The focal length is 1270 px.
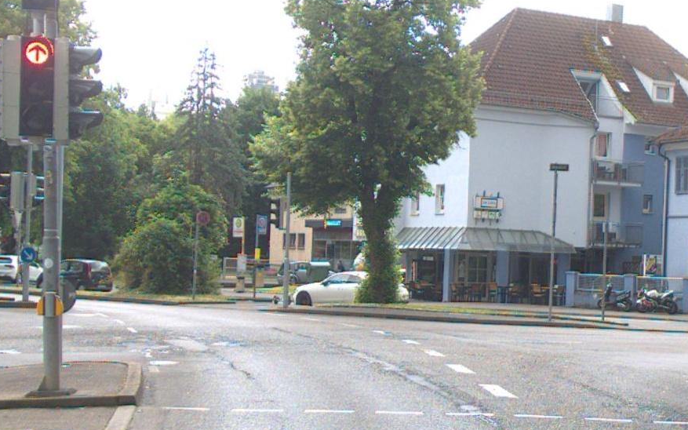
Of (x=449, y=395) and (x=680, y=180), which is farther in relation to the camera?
(x=680, y=180)

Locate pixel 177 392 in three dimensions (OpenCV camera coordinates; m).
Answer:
(-1.82, 1.88, 14.24)

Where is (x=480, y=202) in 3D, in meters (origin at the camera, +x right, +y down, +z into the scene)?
(6.32, -0.56, 58.58)

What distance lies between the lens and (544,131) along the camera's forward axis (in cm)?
6011

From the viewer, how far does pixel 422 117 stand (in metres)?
37.2

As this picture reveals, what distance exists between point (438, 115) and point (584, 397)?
2694 cm

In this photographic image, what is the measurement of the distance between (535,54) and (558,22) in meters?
4.03

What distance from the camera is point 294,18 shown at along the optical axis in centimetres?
3789

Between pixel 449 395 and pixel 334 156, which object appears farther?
pixel 334 156

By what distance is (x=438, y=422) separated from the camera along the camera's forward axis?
1185 cm

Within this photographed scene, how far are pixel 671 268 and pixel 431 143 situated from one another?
765 inches

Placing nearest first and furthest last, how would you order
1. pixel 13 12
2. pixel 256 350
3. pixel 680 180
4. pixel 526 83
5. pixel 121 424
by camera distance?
pixel 121 424
pixel 256 350
pixel 680 180
pixel 526 83
pixel 13 12

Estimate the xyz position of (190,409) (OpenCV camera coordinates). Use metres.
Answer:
(-1.50, 1.82, 12.65)

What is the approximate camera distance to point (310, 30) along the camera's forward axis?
37878 mm

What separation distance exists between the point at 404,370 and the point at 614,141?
4649 centimetres

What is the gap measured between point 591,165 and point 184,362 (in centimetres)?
4393

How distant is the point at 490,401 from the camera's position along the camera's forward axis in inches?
538

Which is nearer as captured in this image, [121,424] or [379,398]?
[121,424]

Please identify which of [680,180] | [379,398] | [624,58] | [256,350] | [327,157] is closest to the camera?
[379,398]

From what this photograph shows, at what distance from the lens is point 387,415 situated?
12409 millimetres

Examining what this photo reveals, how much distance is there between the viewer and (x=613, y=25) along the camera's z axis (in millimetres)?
67932

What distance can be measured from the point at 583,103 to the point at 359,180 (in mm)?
23485

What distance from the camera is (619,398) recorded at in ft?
48.0
